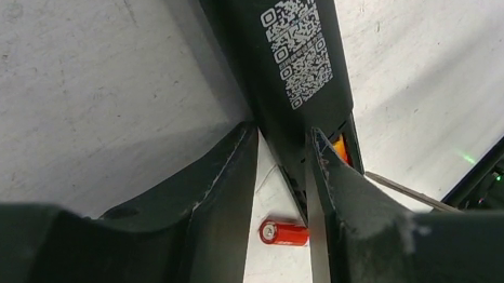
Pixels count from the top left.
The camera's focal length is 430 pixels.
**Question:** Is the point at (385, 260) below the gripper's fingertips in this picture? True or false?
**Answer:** true

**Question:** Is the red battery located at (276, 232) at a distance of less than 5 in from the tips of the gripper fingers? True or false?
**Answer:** true

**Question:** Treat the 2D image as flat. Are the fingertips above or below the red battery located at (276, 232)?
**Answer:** above

